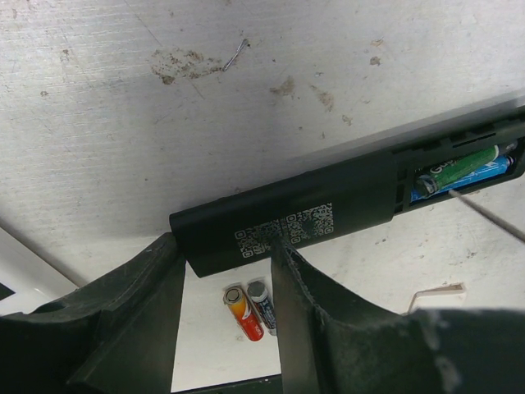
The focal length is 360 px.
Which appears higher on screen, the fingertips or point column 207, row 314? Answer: The fingertips
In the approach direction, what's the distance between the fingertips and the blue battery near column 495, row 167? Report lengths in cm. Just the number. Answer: 2.3
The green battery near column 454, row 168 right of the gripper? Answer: Yes
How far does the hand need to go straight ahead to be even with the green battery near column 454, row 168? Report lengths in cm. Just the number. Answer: 1.8
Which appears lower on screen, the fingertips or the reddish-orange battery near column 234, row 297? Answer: The reddish-orange battery near column 234, row 297
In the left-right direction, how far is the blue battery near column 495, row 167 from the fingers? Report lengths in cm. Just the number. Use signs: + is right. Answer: 11.1
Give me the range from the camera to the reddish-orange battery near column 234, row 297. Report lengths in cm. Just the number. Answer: 18.4
